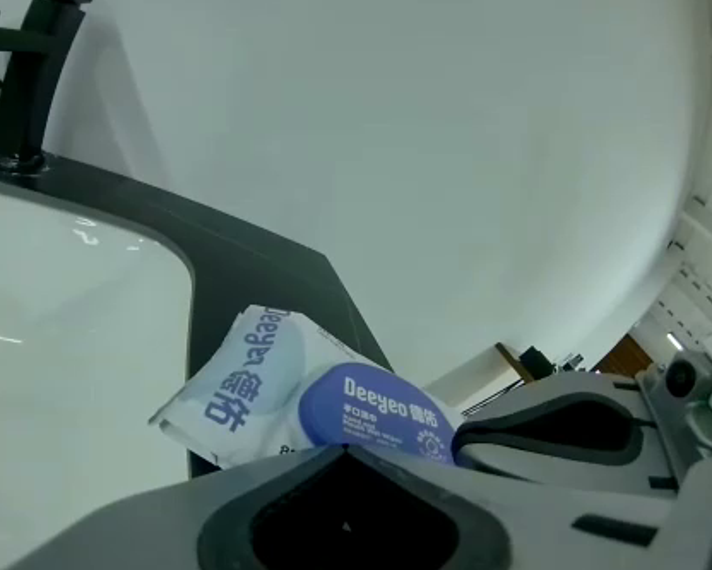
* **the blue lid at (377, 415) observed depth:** 5.1 in
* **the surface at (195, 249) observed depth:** 8.1 in
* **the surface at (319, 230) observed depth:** 14.8 in
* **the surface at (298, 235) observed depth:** 14.4 in
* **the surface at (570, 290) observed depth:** 39.3 in
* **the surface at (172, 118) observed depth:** 8.5 in
